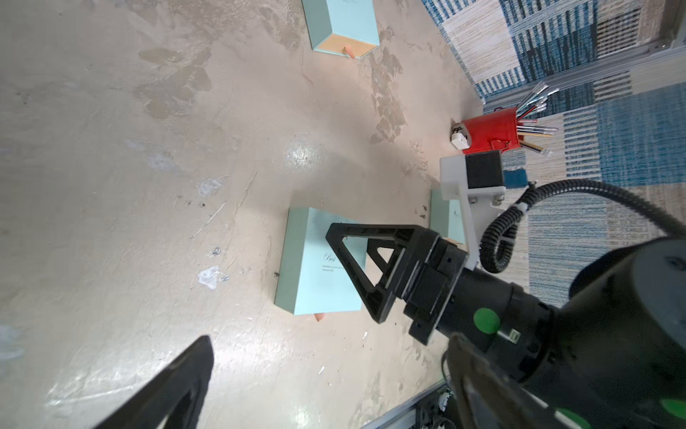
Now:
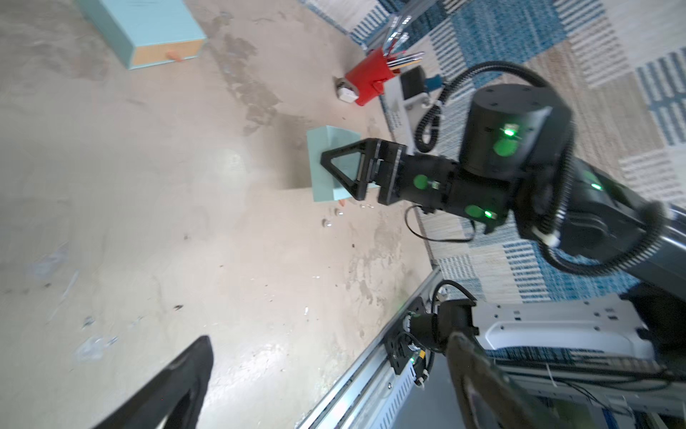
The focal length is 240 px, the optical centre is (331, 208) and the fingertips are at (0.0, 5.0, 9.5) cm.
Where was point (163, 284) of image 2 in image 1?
[273, 247]
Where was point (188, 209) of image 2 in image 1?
[310, 189]
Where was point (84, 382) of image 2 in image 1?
[195, 304]
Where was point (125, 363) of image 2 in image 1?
[225, 304]
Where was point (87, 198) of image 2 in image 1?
[251, 144]
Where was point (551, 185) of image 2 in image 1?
out of view
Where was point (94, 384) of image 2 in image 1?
[200, 310]
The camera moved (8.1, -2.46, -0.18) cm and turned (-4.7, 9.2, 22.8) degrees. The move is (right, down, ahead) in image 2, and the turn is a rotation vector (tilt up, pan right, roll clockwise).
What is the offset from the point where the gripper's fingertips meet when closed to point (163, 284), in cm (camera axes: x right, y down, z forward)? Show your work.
In image 1: (273, 247)
Lens distortion: small
With the camera's turn undone = (273, 247) rotated by (4.7, -9.2, -22.8) degrees = (249, 257)
Parallax in x = 249 − 163 = 86 px
Pixels from centre = 249 − 331 = -82 px
Depth = (focal length × move right − pixels from centre × move ahead) / parallax = (240 × 8.1 − (-82) × (-0.18)) / 86 = (1944 − 14.76) / 86 = 1929.24 / 86 = 22.4 cm
Right of the camera ≈ -15.7 cm
Down from the camera ≈ 6.7 cm
Offset = (right, down, depth) − fingertips = (-15.7, 6.7, 22.4) − (0.0, 5.0, 9.5) = (-15.7, 1.7, 12.9) cm
Between the fingers? no
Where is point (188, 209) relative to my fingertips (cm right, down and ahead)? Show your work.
In image 1: (310, 189)
Lens distortion: small
With the camera's turn undone = (310, 189) rotated by (4.7, -9.2, -22.8) degrees = (261, 186)
Parallax in x = 261 − 188 = 73 px
Pixels from centre = 261 − 331 = -70 px
Depth = (focal length × move right − pixels from centre × move ahead) / parallax = (240 × 8.1 − (-70) × (-0.18)) / 73 = (1944 − 12.6) / 73 = 1931.4 / 73 = 26.5 cm
Right of the camera = (x − centre x) × depth / focal length = (188 − 331) × 26.5 / 240 = -15.8 cm
Down from the camera = (y − centre y) × depth / focal length = (209 − 208) × 26.5 / 240 = 0.1 cm
Offset = (right, down, depth) − fingertips = (-15.8, 0.1, 26.5) − (0.0, 5.0, 9.5) = (-15.8, -4.9, 17.0) cm
Between the fingers? no
